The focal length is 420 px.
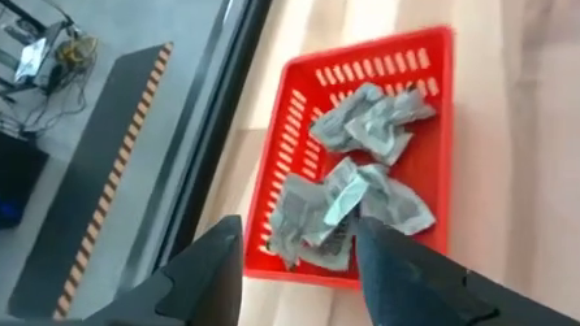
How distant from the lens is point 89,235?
5.878ft

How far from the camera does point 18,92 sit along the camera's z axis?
2.873 metres

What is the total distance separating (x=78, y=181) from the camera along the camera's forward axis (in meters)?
2.020

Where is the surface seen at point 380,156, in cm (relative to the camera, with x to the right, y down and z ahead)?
(5.6, -0.4, 27.1)

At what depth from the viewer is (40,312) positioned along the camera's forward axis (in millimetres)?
1731

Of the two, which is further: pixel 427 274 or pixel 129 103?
pixel 129 103

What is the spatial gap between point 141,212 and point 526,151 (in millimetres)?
1694

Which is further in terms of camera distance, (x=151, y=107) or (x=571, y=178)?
(x=151, y=107)

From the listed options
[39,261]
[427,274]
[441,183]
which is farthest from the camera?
[39,261]

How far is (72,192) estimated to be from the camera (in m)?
2.008

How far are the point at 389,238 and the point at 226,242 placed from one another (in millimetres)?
35

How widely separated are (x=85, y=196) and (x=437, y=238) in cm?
202.8

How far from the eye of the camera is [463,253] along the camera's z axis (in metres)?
0.240

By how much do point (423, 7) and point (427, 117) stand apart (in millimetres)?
103

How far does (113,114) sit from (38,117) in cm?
87.3

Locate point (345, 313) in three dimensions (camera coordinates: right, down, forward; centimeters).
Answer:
(3.3, 9.1, 25.8)

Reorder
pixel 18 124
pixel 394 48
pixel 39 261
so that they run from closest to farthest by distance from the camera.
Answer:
pixel 394 48
pixel 39 261
pixel 18 124

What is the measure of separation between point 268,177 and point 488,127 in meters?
0.138

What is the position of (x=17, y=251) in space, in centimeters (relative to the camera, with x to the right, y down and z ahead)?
(-138.4, 45.0, 204.0)

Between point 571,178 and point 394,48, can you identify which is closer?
point 571,178

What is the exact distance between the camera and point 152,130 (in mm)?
1953

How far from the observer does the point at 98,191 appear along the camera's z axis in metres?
1.892

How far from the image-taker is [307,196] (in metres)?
0.265
